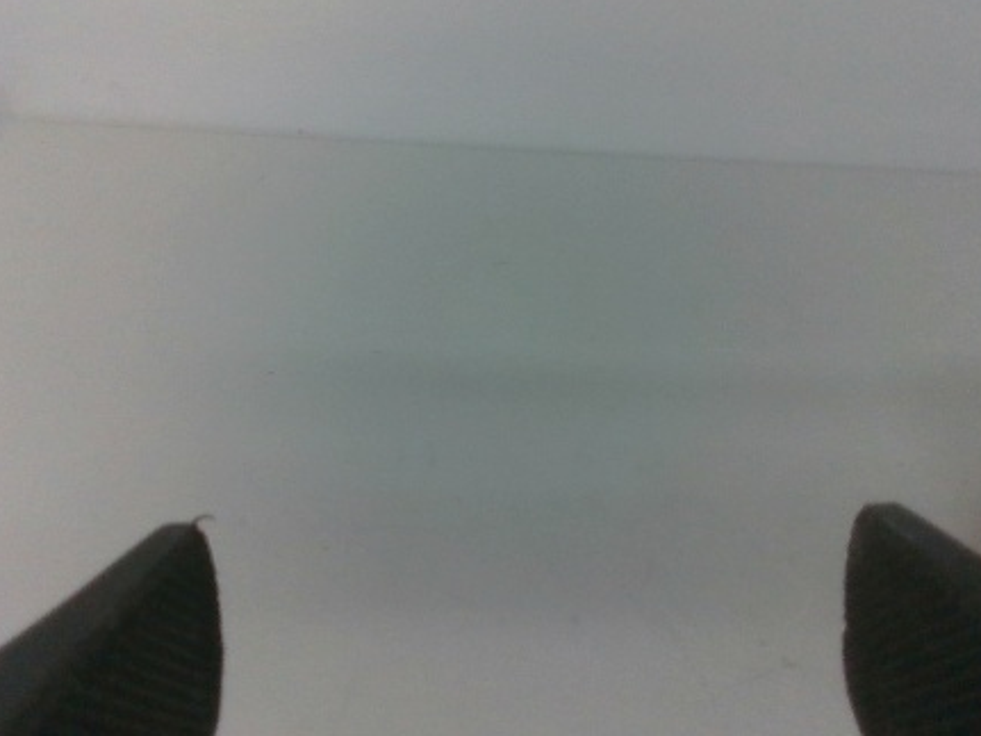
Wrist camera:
how far ahead along the gripper direction is the white slab at [533, 390]
(in millimetres) Answer: 346
